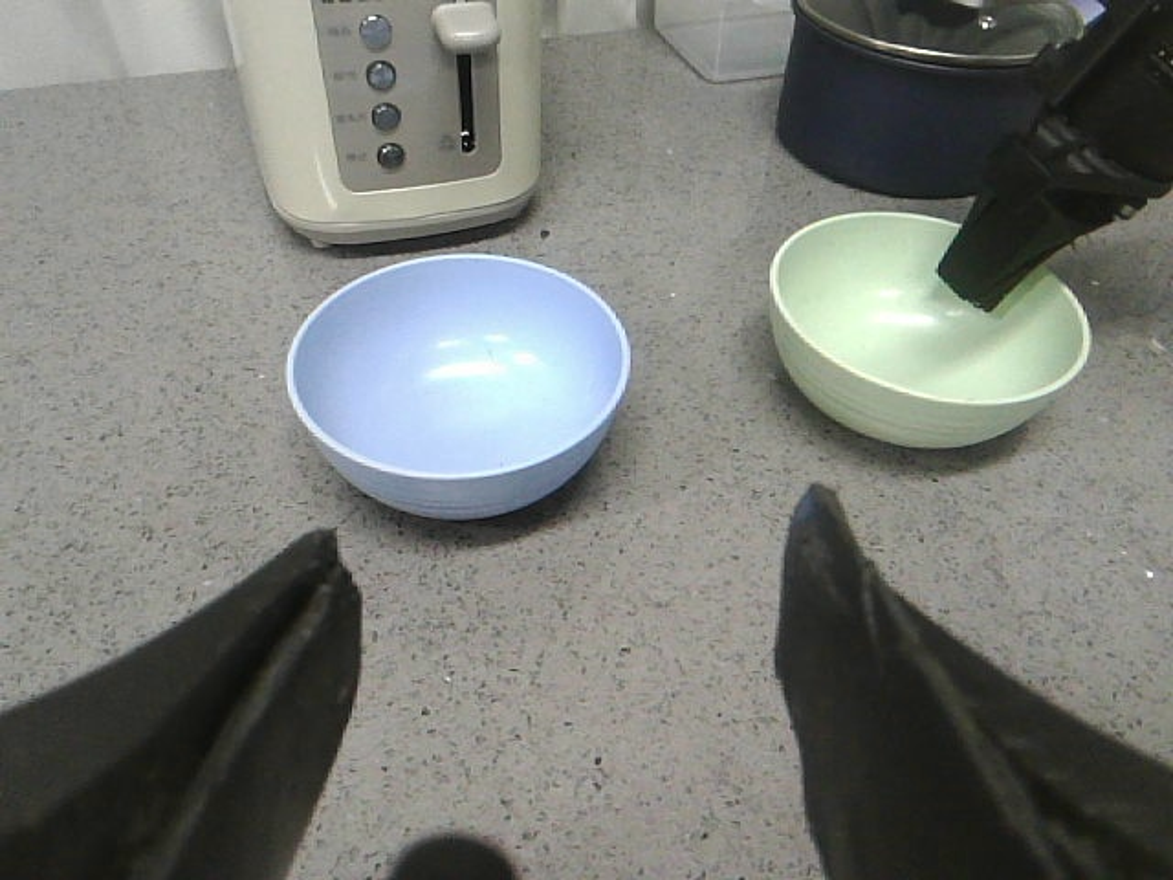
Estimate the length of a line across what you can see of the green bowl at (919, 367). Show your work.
True span ≈ 12.7 cm
Edges: (773, 261), (1050, 399)
Apparent span = sqrt((1050 - 773)^2 + (399 - 261)^2) = 309 px
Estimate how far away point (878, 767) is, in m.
0.089
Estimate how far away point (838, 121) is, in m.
0.546
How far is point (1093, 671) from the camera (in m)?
0.326
